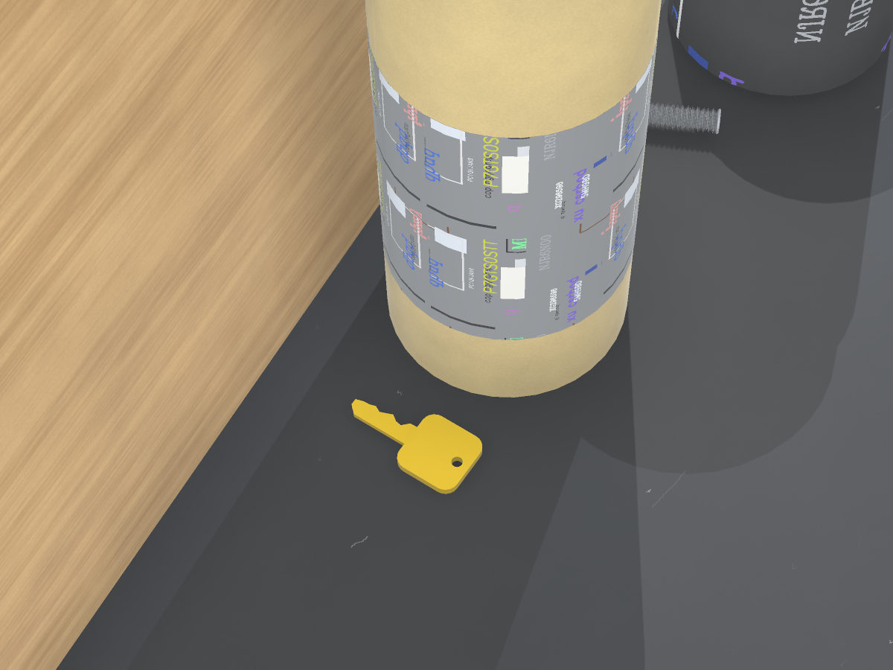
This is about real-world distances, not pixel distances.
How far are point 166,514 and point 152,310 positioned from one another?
4.25 inches

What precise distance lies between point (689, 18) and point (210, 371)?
23.8 cm

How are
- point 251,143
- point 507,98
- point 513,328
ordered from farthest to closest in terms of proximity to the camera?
1. point 513,328
2. point 251,143
3. point 507,98

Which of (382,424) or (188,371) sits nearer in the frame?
(188,371)

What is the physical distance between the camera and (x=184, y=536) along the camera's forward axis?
0.714 meters

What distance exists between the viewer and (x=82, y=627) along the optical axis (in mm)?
695

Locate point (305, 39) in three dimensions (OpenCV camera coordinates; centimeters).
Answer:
(-4.4, -9.3, 65.3)

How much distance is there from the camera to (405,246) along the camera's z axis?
0.687m

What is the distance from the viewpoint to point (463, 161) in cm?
62.2

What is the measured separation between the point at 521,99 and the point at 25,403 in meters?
0.164

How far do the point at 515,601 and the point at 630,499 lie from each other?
2.19 inches

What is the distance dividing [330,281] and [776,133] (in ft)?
0.596

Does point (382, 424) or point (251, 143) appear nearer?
point (251, 143)

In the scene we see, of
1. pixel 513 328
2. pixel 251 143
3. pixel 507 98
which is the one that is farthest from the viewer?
pixel 513 328

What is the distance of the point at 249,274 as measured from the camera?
69.5 cm

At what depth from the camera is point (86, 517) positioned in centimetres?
65.8

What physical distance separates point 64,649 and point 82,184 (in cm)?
19.7

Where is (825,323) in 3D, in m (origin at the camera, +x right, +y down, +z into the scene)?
(0.137, -0.004, 0.754)

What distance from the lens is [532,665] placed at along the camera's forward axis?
2.256 ft

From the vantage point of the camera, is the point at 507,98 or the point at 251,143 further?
the point at 251,143

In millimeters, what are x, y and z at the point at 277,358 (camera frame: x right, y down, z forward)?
(-61, 8, 750)

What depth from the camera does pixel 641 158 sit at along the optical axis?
667 mm

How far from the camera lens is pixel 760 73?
79.1cm
